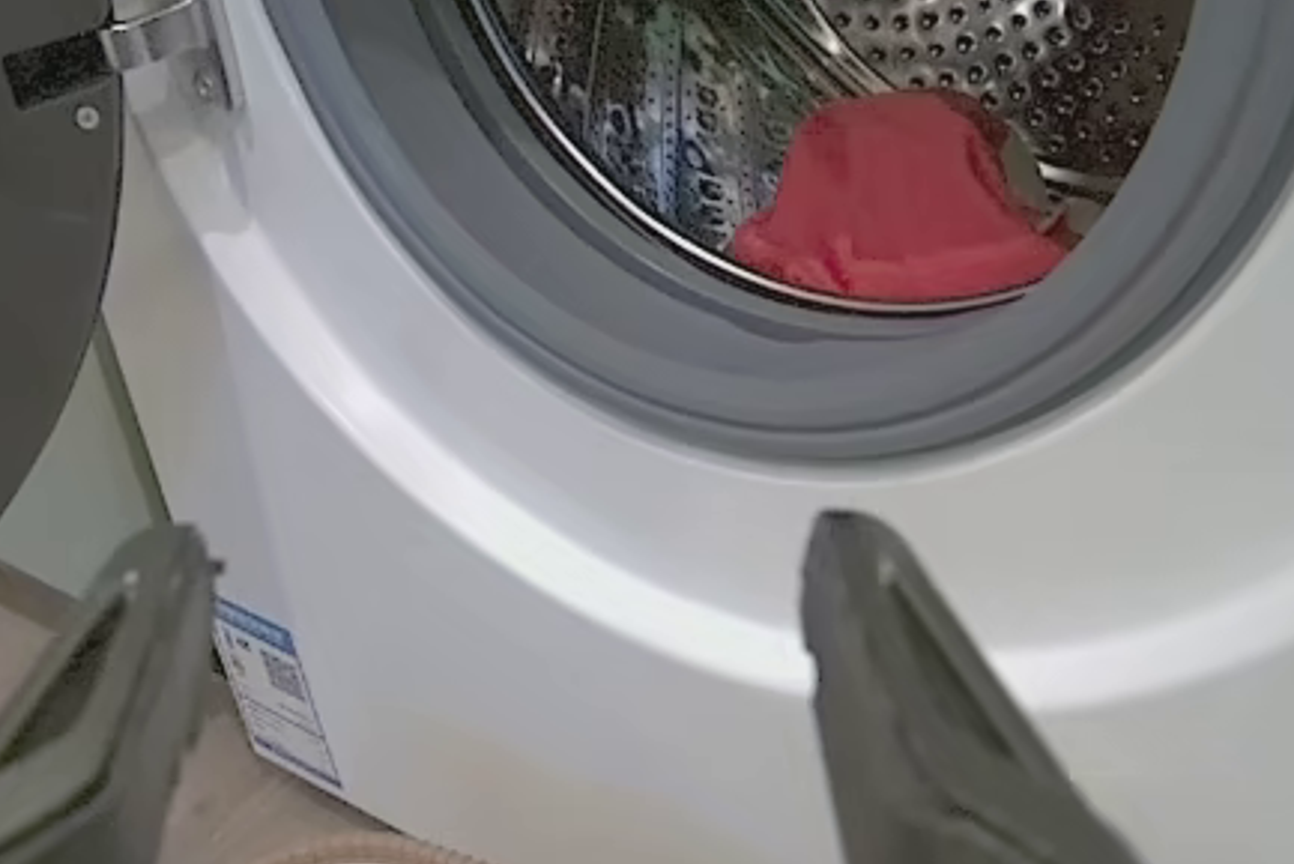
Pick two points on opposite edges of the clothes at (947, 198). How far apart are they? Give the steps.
True size ≈ 10.1 cm
Edges: (772, 198), (1056, 198)
Size in the image = 1056 − 772 = 284 px
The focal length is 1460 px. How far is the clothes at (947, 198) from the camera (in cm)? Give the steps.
Depth = focal length × true size / size in the image = 1460 × 10.1 / 284 = 51.9 cm
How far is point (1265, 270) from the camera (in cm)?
33.1
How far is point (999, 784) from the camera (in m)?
0.079
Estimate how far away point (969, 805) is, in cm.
7.8
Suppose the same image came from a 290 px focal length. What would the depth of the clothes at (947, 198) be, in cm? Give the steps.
Depth = focal length × true size / size in the image = 290 × 10.1 / 284 = 10.3 cm
